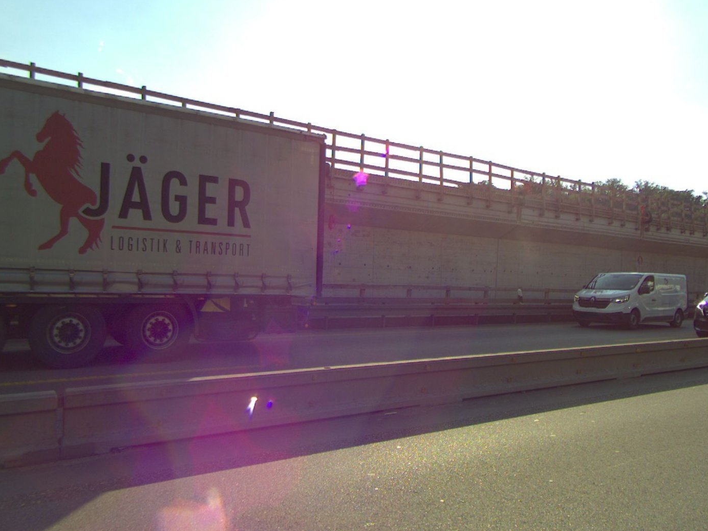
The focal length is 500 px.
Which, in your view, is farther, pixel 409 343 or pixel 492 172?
pixel 492 172

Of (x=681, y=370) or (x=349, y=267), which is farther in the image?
(x=349, y=267)

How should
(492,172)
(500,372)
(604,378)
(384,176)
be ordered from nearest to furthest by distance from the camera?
(500,372)
(604,378)
(384,176)
(492,172)

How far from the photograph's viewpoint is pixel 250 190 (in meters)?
8.71

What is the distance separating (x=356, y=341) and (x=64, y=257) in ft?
19.0

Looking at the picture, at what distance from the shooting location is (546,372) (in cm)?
731

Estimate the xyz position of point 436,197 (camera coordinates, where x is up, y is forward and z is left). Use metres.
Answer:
(2.55, 19.98, -3.19)

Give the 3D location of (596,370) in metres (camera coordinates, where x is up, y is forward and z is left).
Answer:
(-1.53, 7.86, -3.65)

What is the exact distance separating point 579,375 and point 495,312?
11.8 metres

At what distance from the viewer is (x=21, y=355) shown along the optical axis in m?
7.18

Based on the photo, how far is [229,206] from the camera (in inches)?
333

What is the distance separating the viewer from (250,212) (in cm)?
874

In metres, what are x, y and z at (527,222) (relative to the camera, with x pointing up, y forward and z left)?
(1.84, 23.04, -7.68)

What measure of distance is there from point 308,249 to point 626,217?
23.8 m

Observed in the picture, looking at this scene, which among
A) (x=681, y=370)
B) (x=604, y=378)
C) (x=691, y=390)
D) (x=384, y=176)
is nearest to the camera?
(x=691, y=390)

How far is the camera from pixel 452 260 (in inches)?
859

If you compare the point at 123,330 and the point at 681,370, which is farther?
the point at 123,330

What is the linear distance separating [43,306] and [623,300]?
16.9 meters

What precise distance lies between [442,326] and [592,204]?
15137mm

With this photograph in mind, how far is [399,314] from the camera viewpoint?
653 inches

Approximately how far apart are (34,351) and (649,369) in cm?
1017

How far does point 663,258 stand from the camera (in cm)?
3201

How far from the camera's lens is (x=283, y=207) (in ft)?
29.7
